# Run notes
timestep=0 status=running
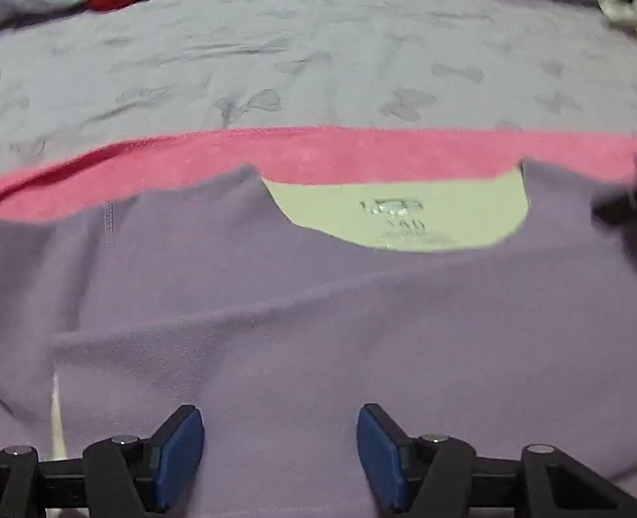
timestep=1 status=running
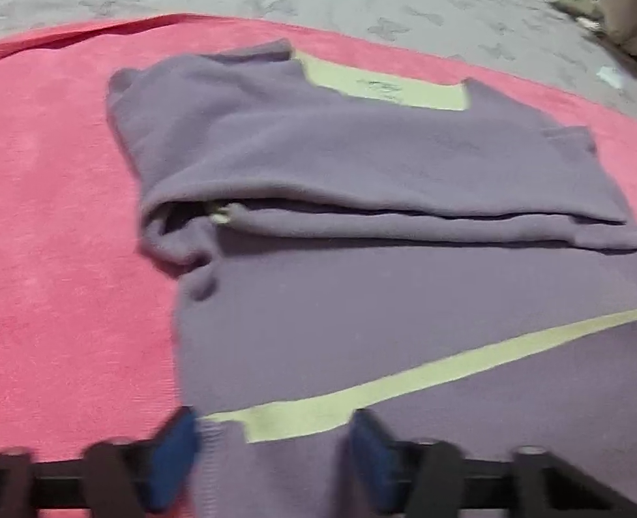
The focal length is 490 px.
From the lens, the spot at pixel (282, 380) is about 181 millimeters away.
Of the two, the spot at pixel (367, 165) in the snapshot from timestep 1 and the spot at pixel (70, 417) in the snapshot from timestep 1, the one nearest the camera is the spot at pixel (70, 417) in the snapshot from timestep 1.
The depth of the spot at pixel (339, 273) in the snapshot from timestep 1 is 222 millimeters.
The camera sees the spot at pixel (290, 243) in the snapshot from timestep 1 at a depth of 224 millimeters.
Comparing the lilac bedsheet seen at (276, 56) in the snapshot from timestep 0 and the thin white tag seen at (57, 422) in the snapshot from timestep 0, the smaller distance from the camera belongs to the thin white tag.
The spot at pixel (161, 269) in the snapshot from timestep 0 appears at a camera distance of 196 millimeters.
